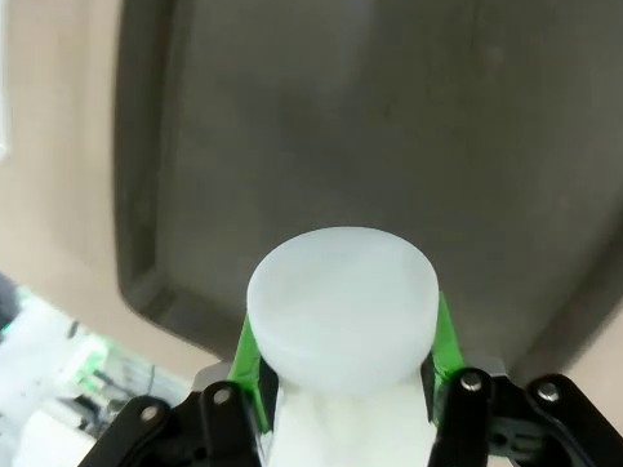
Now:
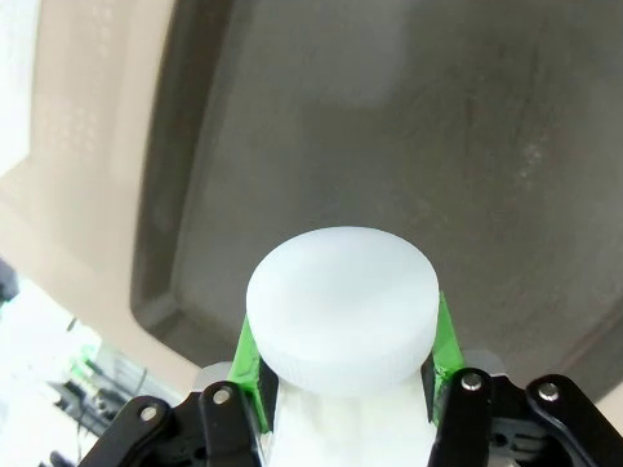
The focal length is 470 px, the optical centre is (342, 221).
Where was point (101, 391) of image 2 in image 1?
[112, 401]
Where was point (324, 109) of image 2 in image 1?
[280, 49]
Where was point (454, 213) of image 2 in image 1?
[425, 136]
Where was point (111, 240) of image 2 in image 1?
[95, 228]
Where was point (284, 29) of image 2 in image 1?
out of view
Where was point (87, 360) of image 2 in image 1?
[95, 370]
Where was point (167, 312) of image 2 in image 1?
[156, 291]
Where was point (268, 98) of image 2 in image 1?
[226, 48]
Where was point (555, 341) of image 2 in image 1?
[553, 265]
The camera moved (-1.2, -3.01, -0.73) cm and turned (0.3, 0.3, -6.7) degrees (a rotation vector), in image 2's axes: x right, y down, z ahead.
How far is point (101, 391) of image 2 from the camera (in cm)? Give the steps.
Same point in image 1: (112, 401)
Lens distortion: too large to triangulate
Estimated depth ≈ 71.2 cm
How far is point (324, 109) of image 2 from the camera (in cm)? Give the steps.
Same point in image 1: (280, 49)
Lens distortion: too large to triangulate
Estimated depth ≈ 21.9 cm
